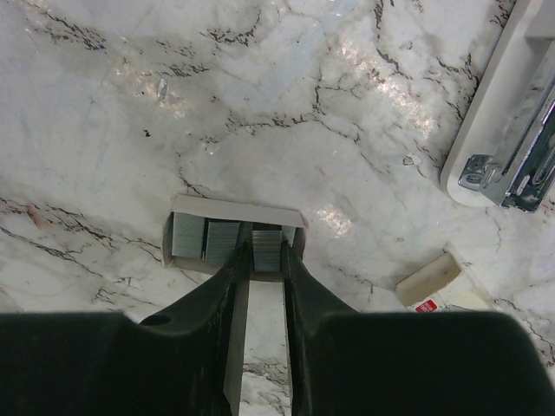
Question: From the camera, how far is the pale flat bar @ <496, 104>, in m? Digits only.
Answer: 0.126

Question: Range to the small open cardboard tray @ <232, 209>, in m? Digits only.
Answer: 0.143

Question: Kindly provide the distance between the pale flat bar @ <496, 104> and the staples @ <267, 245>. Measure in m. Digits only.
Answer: 0.105

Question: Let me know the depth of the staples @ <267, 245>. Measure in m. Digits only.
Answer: 0.149

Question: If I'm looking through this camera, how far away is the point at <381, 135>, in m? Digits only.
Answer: 0.135

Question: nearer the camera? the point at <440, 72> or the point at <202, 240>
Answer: point at <440, 72>

